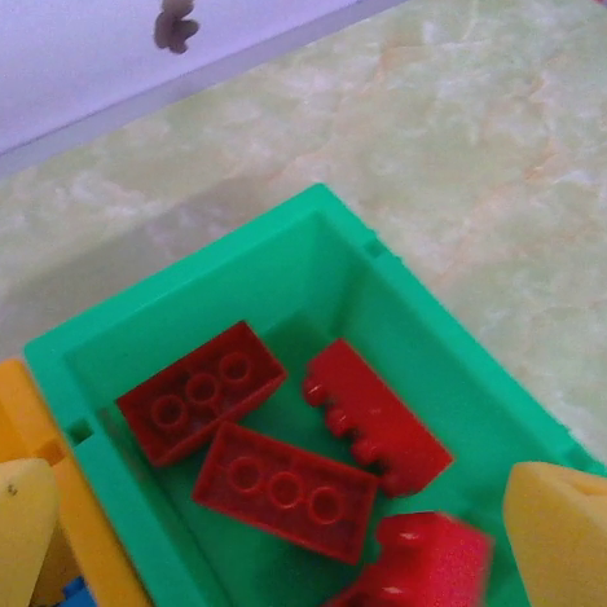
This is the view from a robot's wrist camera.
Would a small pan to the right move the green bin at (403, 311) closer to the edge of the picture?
no
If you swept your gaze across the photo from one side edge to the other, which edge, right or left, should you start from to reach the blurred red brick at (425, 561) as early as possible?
right
